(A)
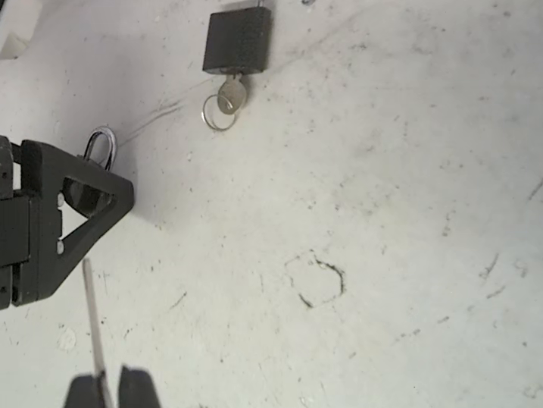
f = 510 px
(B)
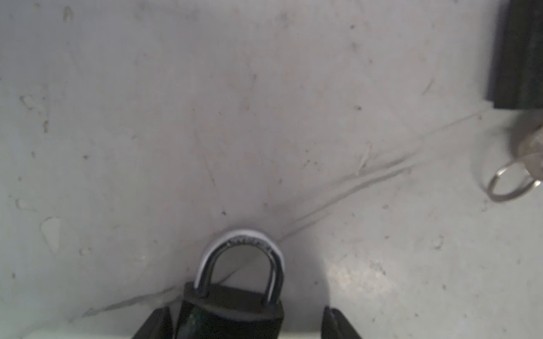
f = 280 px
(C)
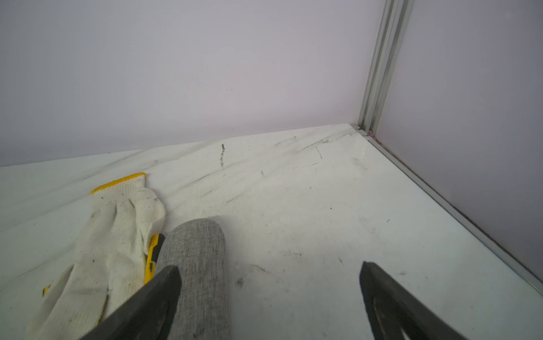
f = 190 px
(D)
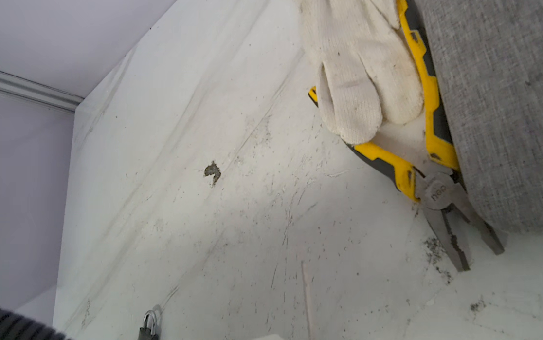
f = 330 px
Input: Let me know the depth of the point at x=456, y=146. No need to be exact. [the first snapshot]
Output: 205 mm
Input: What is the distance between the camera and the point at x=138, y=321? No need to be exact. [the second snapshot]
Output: 95 mm
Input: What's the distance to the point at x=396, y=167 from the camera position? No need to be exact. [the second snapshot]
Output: 89 mm
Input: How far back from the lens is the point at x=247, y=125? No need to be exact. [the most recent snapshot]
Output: 345 mm
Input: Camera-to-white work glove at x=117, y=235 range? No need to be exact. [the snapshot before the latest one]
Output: 210 mm
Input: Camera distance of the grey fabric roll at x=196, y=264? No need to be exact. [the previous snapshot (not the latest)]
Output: 157 mm
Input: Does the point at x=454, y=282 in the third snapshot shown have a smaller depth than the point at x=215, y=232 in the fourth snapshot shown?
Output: yes
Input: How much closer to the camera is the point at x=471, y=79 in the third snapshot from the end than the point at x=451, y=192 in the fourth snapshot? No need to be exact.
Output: 88 mm
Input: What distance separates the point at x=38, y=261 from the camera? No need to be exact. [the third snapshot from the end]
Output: 86 mm
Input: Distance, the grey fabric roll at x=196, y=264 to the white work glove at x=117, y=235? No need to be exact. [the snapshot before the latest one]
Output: 120 mm
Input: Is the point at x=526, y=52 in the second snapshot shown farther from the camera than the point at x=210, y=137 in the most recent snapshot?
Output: no
